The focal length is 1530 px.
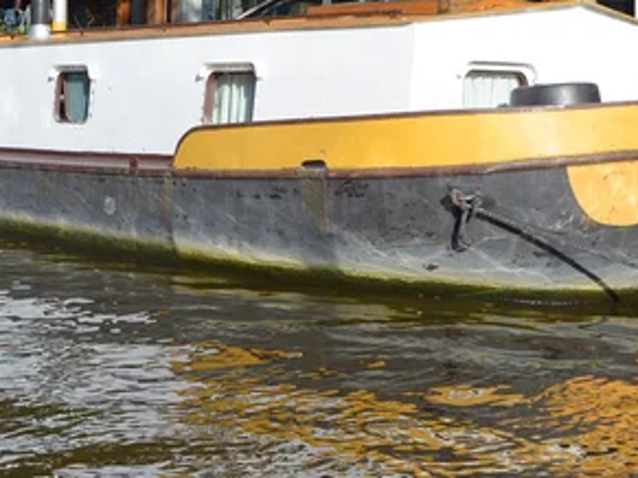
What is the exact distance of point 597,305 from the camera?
10.3 metres

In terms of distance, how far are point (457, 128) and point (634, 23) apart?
101 inches

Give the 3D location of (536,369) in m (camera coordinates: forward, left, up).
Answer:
(8.32, -1.18, -0.71)

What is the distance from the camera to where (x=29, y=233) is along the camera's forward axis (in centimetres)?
1425

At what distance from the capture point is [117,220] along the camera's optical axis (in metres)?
12.9

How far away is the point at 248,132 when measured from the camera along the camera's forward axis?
11.2 meters

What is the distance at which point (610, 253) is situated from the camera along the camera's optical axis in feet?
32.8

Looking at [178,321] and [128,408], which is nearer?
[128,408]

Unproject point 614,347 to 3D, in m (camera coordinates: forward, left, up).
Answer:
(9.02, -1.74, -0.64)

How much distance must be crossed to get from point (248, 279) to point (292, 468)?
531 cm

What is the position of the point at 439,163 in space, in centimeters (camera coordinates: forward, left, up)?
(998, -79, 49)

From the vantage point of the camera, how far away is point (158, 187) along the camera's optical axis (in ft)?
40.1

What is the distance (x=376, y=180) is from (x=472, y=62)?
128 cm

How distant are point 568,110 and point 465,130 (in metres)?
0.67

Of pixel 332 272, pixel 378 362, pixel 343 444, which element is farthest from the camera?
pixel 332 272

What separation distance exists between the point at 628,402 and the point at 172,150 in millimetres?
5836

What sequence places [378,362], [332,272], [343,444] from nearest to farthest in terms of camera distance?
[343,444] → [378,362] → [332,272]

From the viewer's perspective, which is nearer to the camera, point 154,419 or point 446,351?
point 154,419

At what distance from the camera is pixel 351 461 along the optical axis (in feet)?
20.7

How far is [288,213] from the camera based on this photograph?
431 inches

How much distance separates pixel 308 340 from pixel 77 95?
5626 mm

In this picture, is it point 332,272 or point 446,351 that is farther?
point 332,272

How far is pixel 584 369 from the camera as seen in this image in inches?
329
